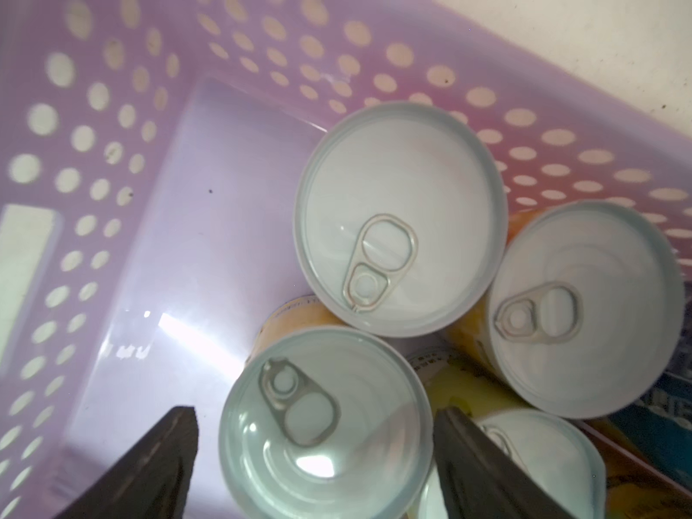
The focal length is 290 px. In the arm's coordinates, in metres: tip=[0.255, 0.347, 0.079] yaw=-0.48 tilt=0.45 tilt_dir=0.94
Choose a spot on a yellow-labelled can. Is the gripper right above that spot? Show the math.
Yellow-labelled can: at (325, 422)
Where the gripper would land: (321, 414)
Gap right in the image ≈ 0.001 m
Gap up in the image ≈ -0.003 m
Image right, in the arm's axes = (cos(yaw), sin(yaw)) = (cos(-0.48), sin(-0.48)) = (0.887, -0.462)
Image up, in the arm's axes = (-sin(yaw), cos(yaw)) = (0.462, 0.887)
Move = gap right * image right + gap up * image up = 0.001 * (0.887, -0.462) + (-0.003) * (0.462, 0.887) = (0.000, -0.003) m
Target = tip + move = (0.255, 0.347) + (0.000, -0.003) = (0.255, 0.344) m
Length of the move = sqrt(0.000^2 + (-0.003)^2) = 0.003 m
Lined up (within 0.02 m)? 0.003 < 0.02, so yes
